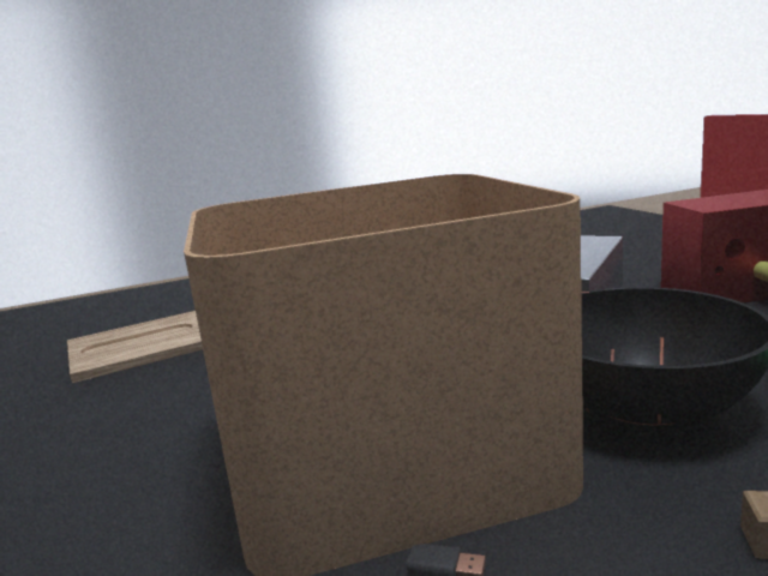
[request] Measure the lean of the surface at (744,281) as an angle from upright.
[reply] 0°
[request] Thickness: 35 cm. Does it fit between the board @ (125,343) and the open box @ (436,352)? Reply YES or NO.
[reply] NO
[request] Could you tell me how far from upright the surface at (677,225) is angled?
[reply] 0°
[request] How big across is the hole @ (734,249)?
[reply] 2 cm
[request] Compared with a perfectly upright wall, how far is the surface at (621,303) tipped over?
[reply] 10°
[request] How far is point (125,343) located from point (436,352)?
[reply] 45 cm
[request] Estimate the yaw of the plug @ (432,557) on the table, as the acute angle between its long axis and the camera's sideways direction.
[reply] 16°
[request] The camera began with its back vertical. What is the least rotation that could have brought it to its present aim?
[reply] 17°
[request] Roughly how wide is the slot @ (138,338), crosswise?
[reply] 3 cm
